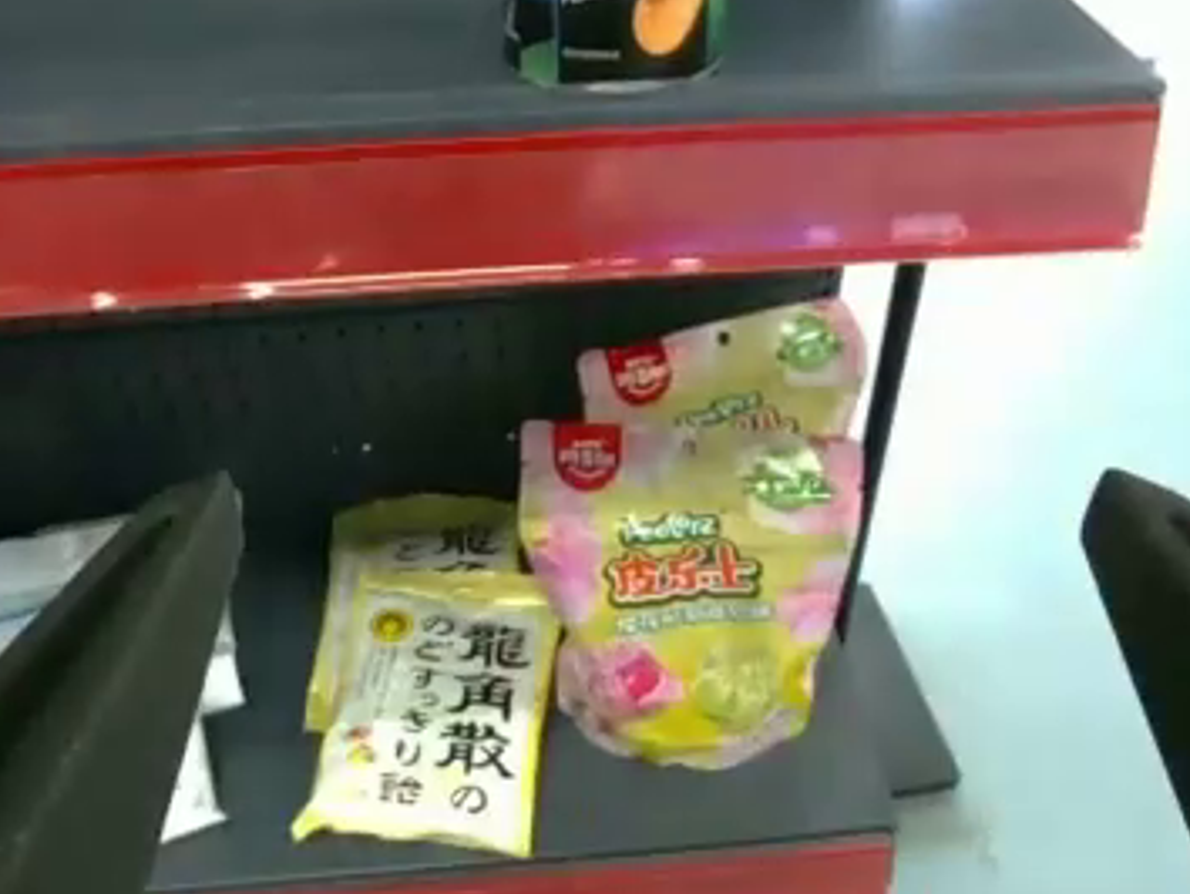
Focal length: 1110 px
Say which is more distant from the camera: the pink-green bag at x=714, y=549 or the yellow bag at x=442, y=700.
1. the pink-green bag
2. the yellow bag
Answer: 2.
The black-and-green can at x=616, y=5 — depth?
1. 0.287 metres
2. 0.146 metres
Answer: 1.
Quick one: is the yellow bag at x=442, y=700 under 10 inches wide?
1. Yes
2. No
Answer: 1.
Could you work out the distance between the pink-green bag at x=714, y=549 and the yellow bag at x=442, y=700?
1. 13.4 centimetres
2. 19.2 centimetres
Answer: 2.
